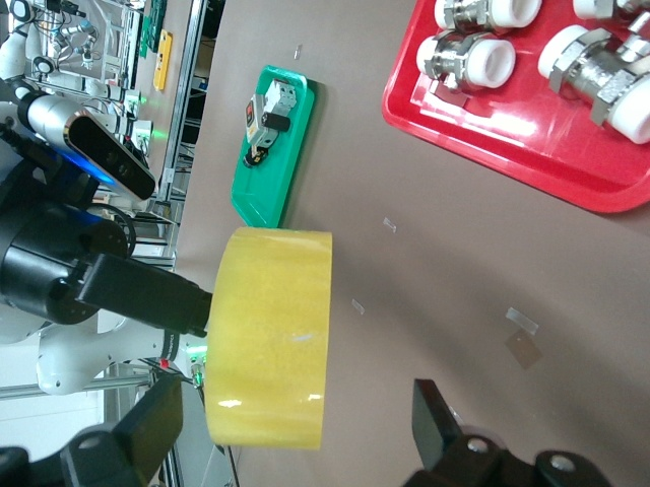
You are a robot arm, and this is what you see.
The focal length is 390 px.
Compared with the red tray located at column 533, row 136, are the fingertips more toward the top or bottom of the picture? Bottom
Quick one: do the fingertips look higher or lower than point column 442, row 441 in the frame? Higher
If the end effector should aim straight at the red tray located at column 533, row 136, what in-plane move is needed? Right by 20.1cm, up by 13.6cm
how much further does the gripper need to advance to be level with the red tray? 20.7cm
